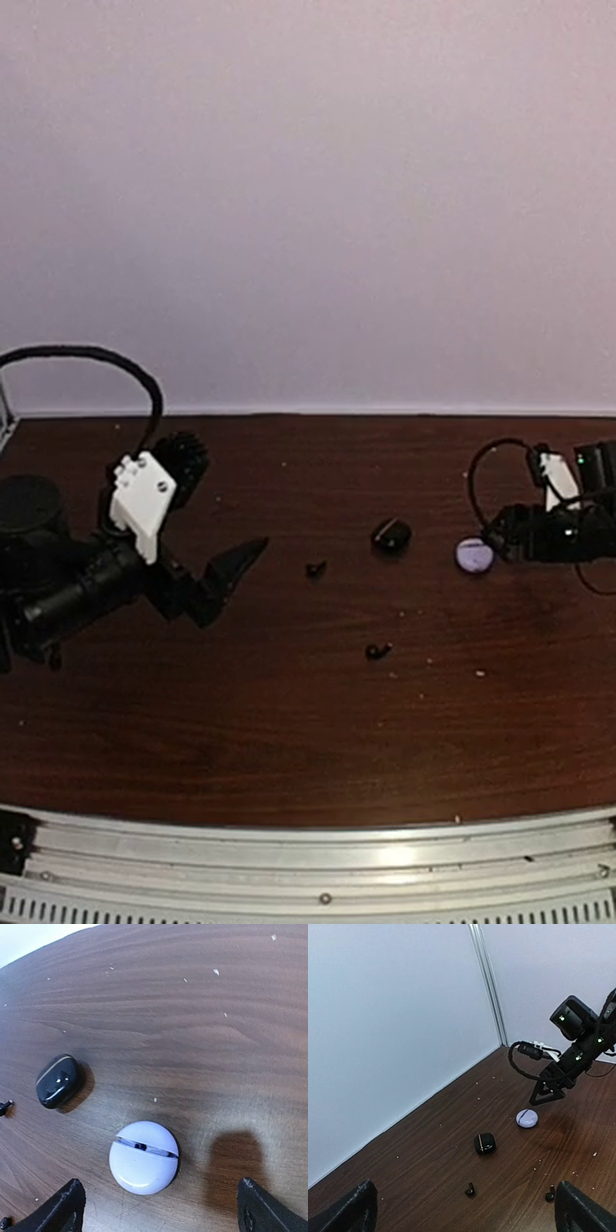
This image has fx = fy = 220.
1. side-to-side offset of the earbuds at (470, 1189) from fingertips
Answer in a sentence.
The left-right offset of the earbuds at (470, 1189) with respect to the end effector is 1.0 centimetres to the right.
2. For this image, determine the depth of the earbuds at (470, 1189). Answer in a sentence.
The earbuds at (470, 1189) lies at roughly 37.2 centimetres from the camera.
